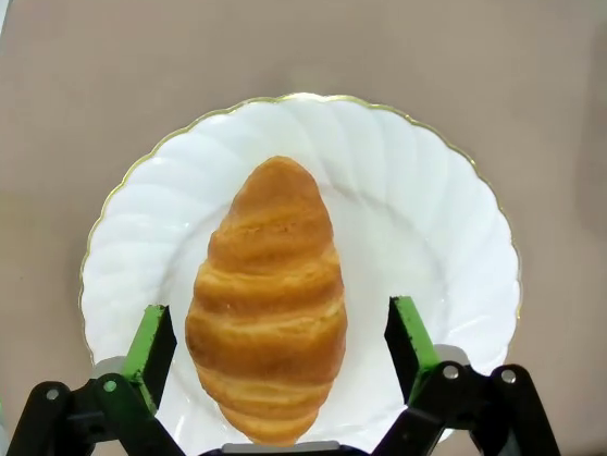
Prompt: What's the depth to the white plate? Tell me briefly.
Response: About 17.0 centimeters from the camera.

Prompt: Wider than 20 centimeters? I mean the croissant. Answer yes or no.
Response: no

